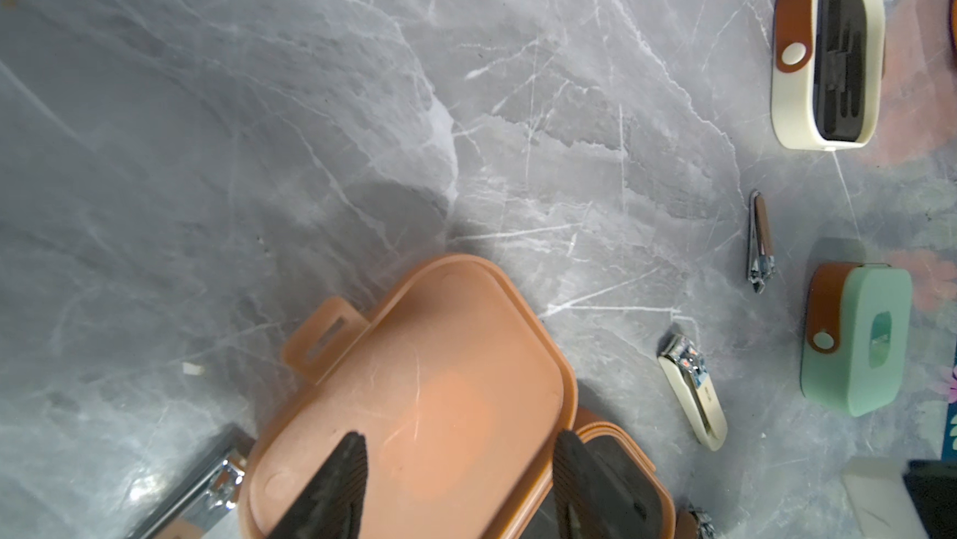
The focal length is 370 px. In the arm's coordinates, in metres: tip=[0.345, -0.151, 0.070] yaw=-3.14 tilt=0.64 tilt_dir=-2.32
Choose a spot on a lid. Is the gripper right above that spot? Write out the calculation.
Lid: at (413, 399)
Where the gripper would land: (415, 390)
Offset right in the picture: about -0.001 m
Offset up in the picture: about -0.003 m
Picture right, in the arm's axes = (cos(yaw), sin(yaw)) = (cos(-3.14), sin(-3.14)) = (-1.000, -0.002)
Picture up, in the arm's axes = (-sin(yaw), cos(yaw)) = (0.002, -1.000)
Move = offset right * picture right + offset up * picture up = -0.001 * (-1.000, -0.002) + (-0.003) * (0.002, -1.000) = (0.001, 0.003) m
Goal = tip + move = (0.345, -0.151) + (0.001, 0.003) = (0.346, -0.148) m
Distance to move = sqrt(0.001^2 + 0.003^2) = 0.003 m
Lined up (within 0.02 m)? 0.003 < 0.02, so yes
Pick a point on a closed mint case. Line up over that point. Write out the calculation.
Closed mint case: at (864, 331)
Where the gripper would land: (415, 390)
Offset right in the picture: about 0.346 m
Offset up in the picture: about -0.017 m (as if seen from straight overhead; perspective puts the point's pixel above the landing spot)
Picture right, in the arm's axes = (cos(yaw), sin(yaw)) = (cos(-3.14), sin(-3.14)) = (-1.000, -0.002)
Picture up, in the arm's axes = (-sin(yaw), cos(yaw)) = (0.002, -1.000)
Move = offset right * picture right + offset up * picture up = 0.346 * (-1.000, -0.002) + (-0.017) * (0.002, -1.000) = (-0.346, 0.016) m
Goal = tip + move = (0.345, -0.151) + (-0.346, 0.016) = (-0.001, -0.135) m
Distance to move = sqrt((-0.346)^2 + 0.016^2) = 0.346 m
Already lined up (within 0.02 m)? 0.346 >= 0.02, so no
